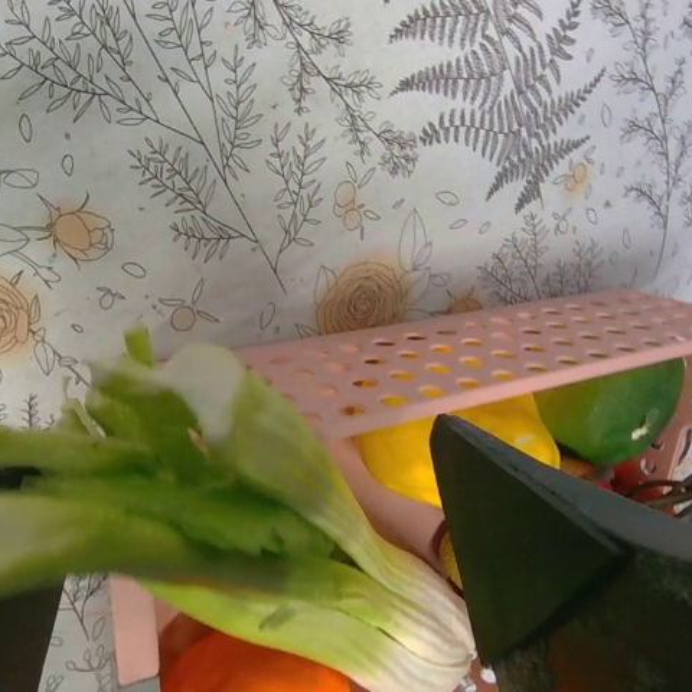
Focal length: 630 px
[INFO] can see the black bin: No.
[INFO] pixel of the pink basket: (512, 346)
[INFO] green fruit (x, y): (606, 411)
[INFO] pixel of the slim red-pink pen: No slim red-pink pen in this image.
